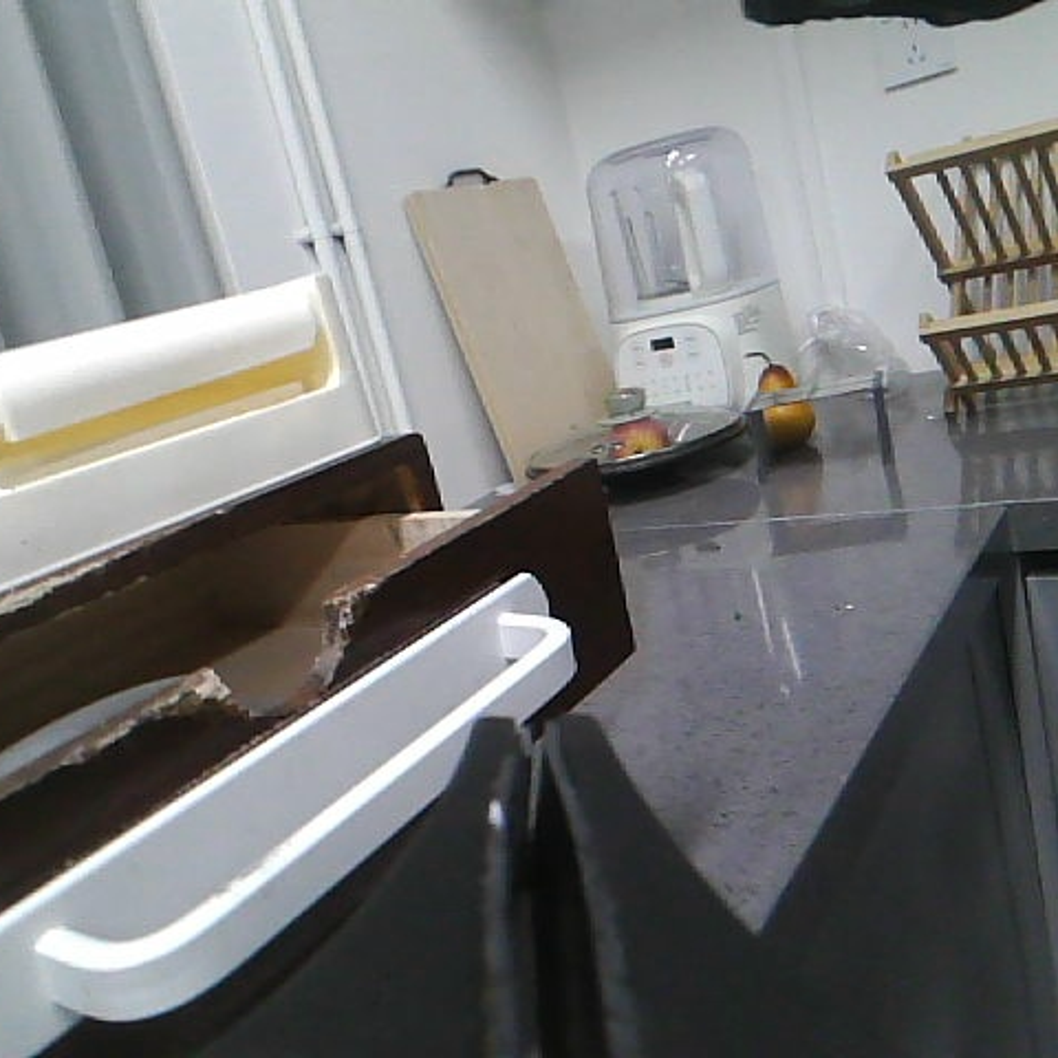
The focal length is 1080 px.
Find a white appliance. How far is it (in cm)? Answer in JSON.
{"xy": [675, 208], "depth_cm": 134.5}
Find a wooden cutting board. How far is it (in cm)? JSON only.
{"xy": [494, 254], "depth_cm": 138.3}
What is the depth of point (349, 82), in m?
1.22
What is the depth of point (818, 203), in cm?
143.7
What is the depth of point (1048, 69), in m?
1.27
